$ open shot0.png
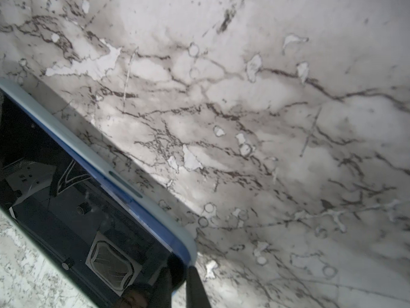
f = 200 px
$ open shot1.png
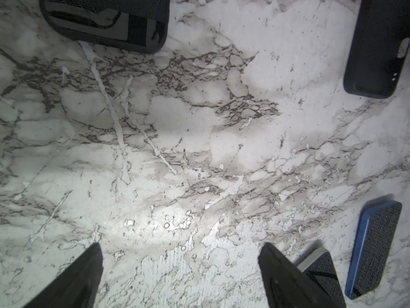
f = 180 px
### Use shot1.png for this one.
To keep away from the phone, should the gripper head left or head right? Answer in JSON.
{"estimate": "right"}

